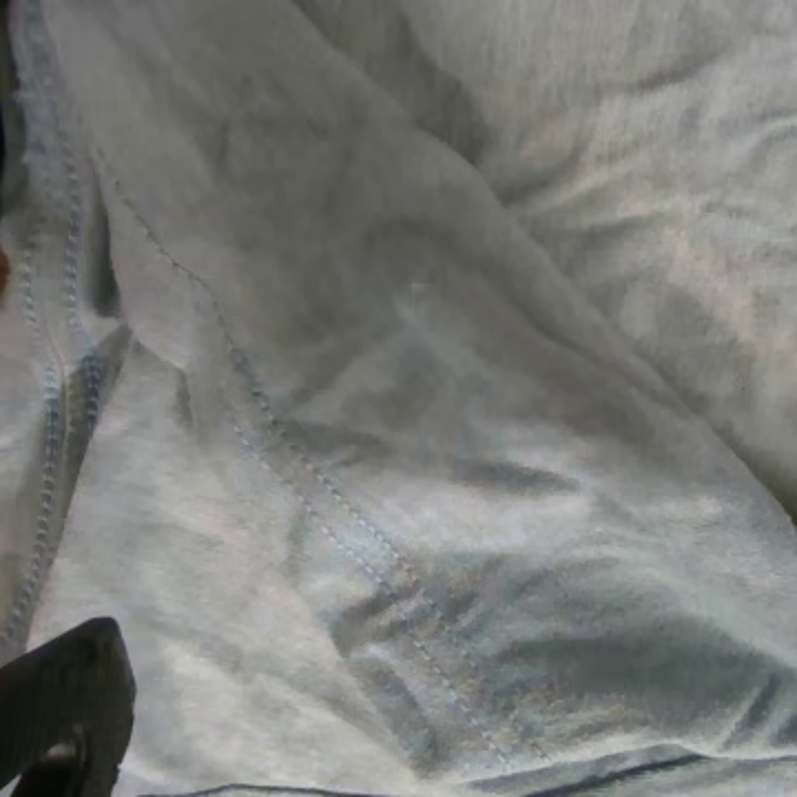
Prompt: What sign is the cloth @ [567, 339]'s horizontal offset from centre if leftward counts as positive, negative or positive?
Response: negative

Prompt: If this photo were mirrored side-to-side, on which side of centre would the cloth @ [567, 339] be: right or left?
Response: left

